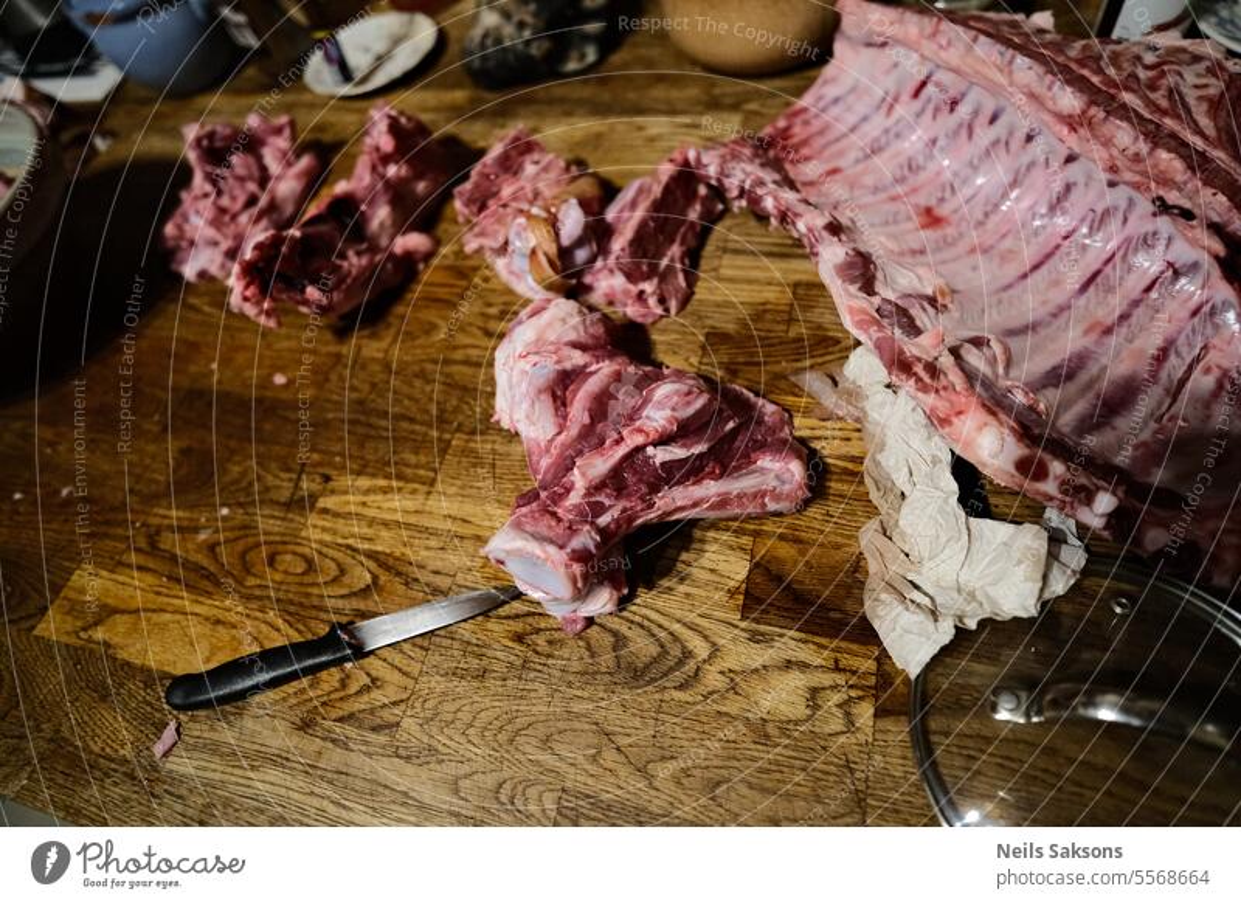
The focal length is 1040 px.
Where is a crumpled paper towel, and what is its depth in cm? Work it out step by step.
Location: (940, 534)
Edge pixels: (844, 366), (996, 618)
Size in the image = sqrt((996 - 844)**2 + (618 - 366)**2) = 294 px
Real size ~ 16.3 cm
Distance = focal length * real size / size in the image = 1040 * 16.3 / 294 = 57.7 cm
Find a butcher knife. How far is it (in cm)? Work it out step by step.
Location: (326, 649)
Edge pixels: (165, 698), (518, 590)
Size in the image = sqrt((518 - 165)**2 + (698 - 590)**2) = 369 px
Real size ~ 21.9 cm
Distance = focal length * real size / size in the image = 1040 * 21.9 / 369 = 61.7 cm
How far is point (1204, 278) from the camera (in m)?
0.602
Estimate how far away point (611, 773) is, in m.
0.569
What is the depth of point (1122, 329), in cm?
62.8
